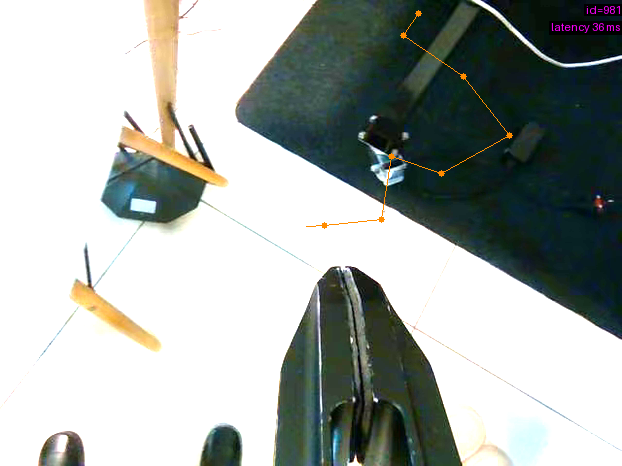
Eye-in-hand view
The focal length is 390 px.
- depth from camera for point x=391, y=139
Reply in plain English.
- I'd estimate 80.3 cm.
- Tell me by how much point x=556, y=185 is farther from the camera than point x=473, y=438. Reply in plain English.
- It's 13.5 cm deeper.
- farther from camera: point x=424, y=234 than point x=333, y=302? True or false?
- true
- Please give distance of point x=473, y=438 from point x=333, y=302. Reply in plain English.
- Around 83.1 cm, point to point.
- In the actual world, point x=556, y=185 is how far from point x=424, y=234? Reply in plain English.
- approx 32.5 cm
